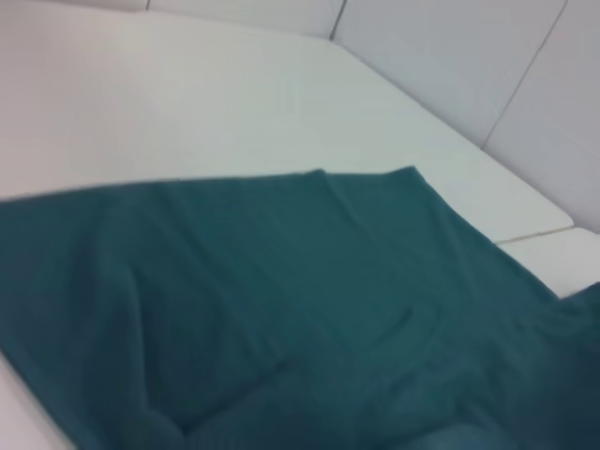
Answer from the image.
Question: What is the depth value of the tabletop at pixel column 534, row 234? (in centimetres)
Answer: I'd say 70.7cm.

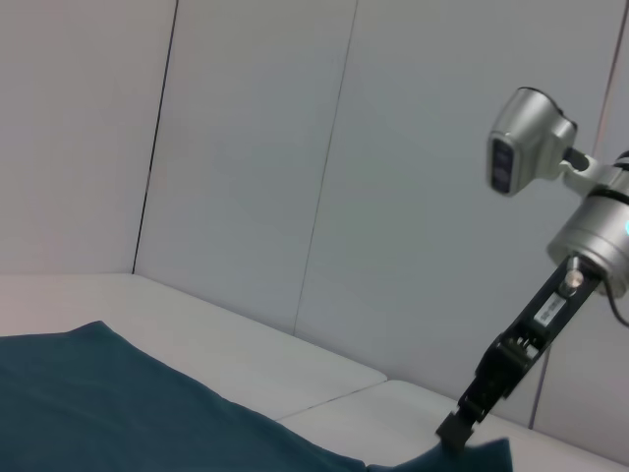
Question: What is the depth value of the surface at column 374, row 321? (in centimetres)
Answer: I'd say 90.0cm.

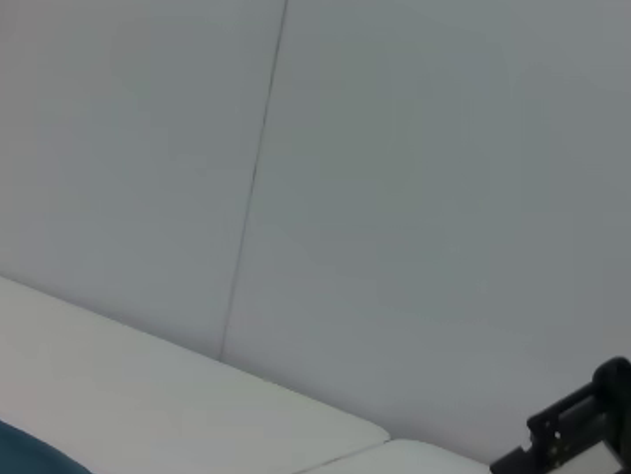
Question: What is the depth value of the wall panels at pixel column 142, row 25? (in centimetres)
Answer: I'd say 102.1cm.

